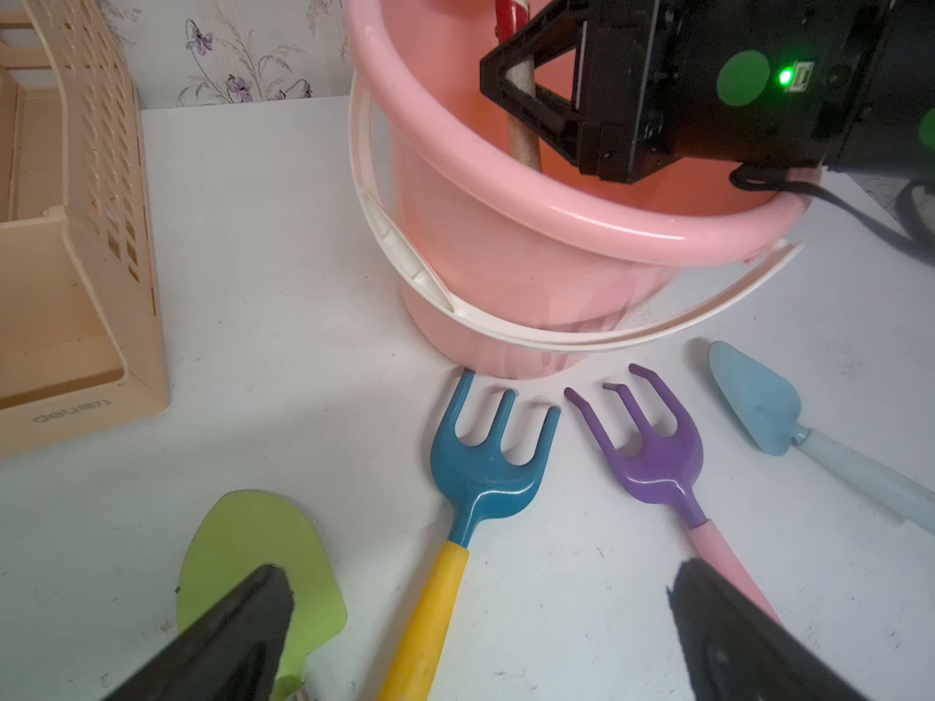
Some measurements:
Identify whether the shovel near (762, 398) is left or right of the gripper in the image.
Relative to the end effector, the shovel near (762, 398) falls on the right.
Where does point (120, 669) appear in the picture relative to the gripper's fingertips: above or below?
Point (120, 669) appears below the gripper's fingertips in the picture.
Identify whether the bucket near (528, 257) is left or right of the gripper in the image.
Relative to the end effector, the bucket near (528, 257) falls on the right.
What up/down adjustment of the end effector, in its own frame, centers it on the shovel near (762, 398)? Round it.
For the arm to point straight at the shovel near (762, 398), its up/down shift in the end effector's frame is 9 centimeters down.
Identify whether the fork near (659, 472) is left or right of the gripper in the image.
Relative to the end effector, the fork near (659, 472) falls on the right.
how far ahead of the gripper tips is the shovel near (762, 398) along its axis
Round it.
Only counting the approach direction, the shovel near (762, 398) is forward of the fingertip plane by 21 centimeters.
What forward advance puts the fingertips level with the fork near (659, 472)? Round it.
Looking down the gripper's axis, the fingertips are behind the fork near (659, 472) by 14 centimeters.
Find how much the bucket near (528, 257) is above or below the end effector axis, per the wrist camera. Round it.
From the hand camera's perspective, the bucket near (528, 257) is offset from the gripper centerline by 5 centimeters up.
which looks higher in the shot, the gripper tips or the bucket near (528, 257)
In the shot, the bucket near (528, 257) appears higher than the gripper tips.
